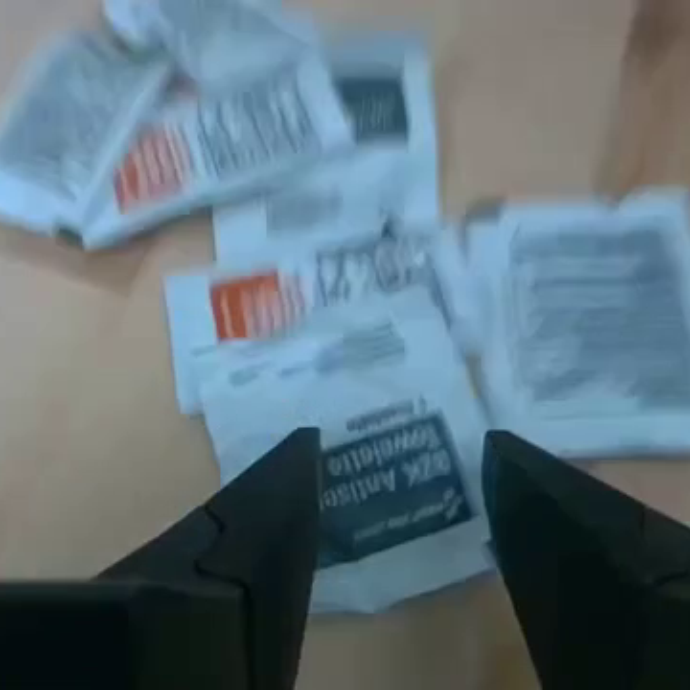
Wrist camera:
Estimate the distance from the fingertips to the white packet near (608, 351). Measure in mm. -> 49
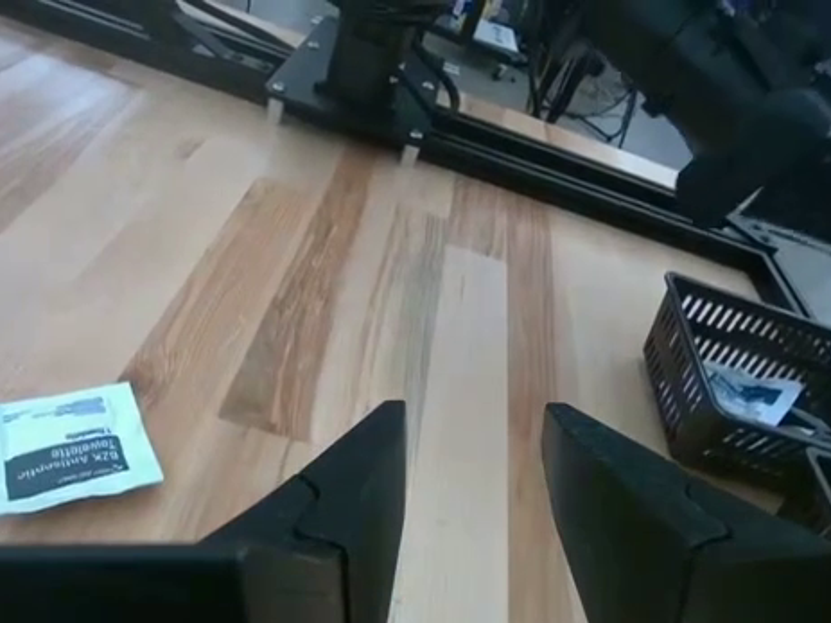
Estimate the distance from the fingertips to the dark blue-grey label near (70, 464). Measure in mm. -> 169
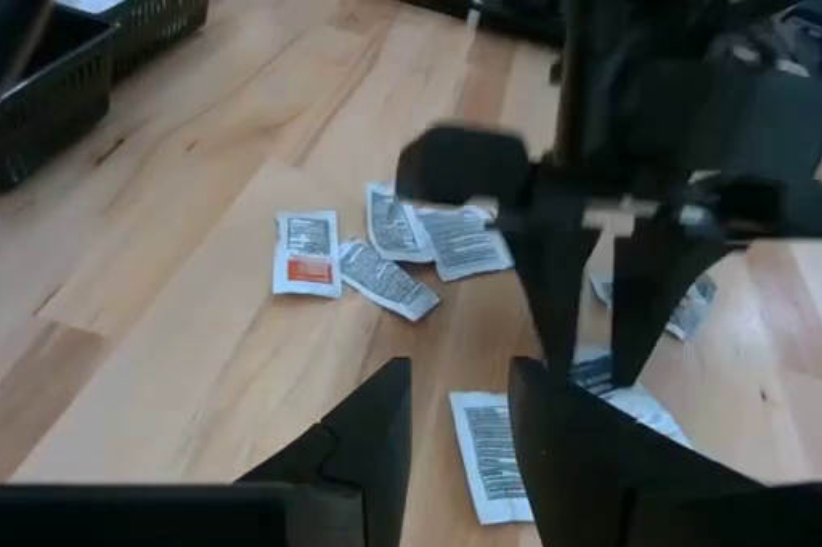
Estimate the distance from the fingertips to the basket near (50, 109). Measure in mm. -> 264
